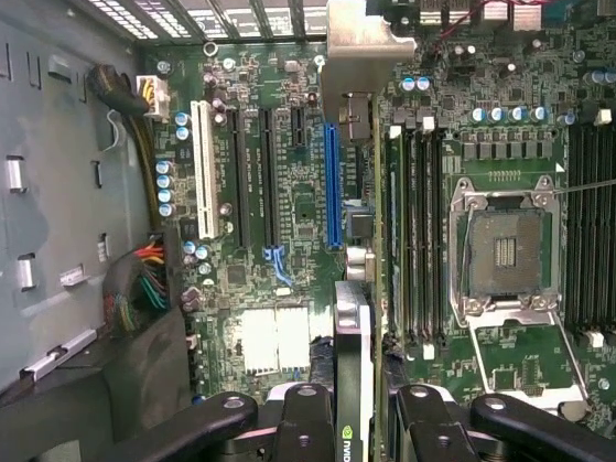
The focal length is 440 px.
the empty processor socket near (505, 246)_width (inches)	1.9
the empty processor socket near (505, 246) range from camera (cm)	29.4
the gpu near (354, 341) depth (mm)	134
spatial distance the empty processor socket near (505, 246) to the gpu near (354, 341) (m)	0.195
